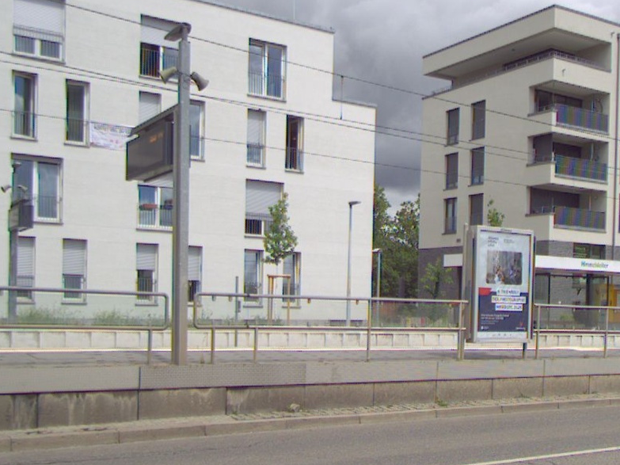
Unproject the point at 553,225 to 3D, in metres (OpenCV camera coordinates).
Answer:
(14.18, -0.39, 45.06)

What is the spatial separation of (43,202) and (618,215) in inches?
1348

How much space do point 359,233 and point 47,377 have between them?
97.0 ft

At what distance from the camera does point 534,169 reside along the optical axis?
45.7 meters

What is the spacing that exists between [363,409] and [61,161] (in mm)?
23497

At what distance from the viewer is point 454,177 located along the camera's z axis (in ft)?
170

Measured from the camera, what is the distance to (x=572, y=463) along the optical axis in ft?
24.9

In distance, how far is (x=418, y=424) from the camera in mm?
10087

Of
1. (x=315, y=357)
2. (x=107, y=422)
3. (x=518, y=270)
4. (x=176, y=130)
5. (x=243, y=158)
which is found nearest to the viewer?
(x=107, y=422)

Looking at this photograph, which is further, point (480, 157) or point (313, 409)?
point (480, 157)

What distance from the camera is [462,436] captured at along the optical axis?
9184mm

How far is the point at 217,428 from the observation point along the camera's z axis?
31.0 ft

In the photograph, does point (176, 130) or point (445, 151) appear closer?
point (176, 130)

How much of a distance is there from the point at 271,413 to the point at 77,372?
2.48m

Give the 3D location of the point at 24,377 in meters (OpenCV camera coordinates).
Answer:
(-3.28, 1.61, 8.99)

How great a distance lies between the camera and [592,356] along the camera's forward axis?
14070 mm

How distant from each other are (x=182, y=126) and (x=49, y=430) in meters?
4.02

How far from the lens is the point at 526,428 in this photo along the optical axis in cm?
977

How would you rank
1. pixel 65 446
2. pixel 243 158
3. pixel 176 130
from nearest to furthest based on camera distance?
pixel 65 446 < pixel 176 130 < pixel 243 158

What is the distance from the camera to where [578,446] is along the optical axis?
8.48 metres

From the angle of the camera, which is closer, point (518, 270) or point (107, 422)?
point (107, 422)

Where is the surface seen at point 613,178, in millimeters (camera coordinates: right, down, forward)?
(18681, -3180, 47873)

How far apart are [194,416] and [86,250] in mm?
23198
